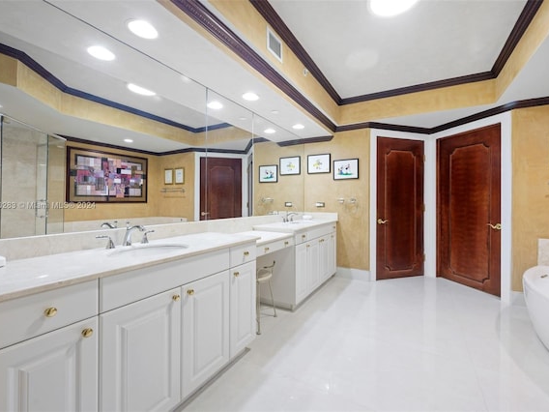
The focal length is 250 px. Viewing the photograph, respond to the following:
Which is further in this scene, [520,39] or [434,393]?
[520,39]

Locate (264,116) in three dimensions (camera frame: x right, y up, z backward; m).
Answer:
(-0.12, 1.09, -3.11)

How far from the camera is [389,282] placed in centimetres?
375

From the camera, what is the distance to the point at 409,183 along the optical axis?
13.0 feet

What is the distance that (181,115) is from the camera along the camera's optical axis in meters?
2.21

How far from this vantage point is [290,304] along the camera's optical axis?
2785 mm

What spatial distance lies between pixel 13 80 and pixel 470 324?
12.7ft

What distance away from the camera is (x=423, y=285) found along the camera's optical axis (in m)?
3.63

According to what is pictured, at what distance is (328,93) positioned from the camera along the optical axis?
345 cm

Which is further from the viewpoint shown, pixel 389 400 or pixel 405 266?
pixel 405 266

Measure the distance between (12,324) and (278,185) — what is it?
123 inches

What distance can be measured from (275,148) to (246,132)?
0.79 meters

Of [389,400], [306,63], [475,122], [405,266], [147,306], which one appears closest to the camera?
[147,306]

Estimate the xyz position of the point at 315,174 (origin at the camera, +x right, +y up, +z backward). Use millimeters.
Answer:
(685, 520, -4197)

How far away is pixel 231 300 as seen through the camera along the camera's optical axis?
5.85ft

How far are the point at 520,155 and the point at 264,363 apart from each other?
355 centimetres

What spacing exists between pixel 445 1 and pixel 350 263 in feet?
10.5

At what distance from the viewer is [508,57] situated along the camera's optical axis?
8.04 ft

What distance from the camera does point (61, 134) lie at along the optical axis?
145 centimetres

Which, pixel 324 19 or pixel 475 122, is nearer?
pixel 324 19

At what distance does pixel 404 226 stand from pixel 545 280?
1.66m

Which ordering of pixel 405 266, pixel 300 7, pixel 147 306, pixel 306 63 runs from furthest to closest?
pixel 405 266 > pixel 306 63 > pixel 300 7 > pixel 147 306

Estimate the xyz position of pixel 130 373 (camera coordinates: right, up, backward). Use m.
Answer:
(-0.65, -0.76, -1.18)
